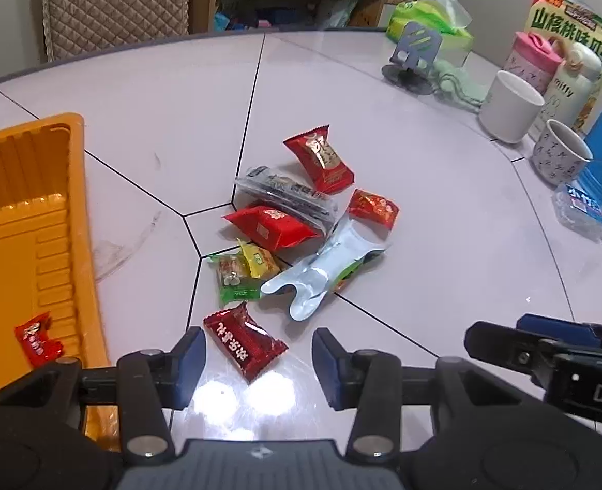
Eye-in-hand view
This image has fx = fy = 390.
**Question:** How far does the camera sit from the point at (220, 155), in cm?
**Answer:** Approx. 36.5 cm.

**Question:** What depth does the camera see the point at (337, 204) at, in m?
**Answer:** Approx. 0.330 m.

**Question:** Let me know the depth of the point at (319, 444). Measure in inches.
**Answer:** Approx. 2.4 in.

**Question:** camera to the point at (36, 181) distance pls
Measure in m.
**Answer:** Approx. 0.276 m.

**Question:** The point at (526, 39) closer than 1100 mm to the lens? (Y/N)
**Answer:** Y.

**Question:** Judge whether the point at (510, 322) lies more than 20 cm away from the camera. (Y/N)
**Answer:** Y.

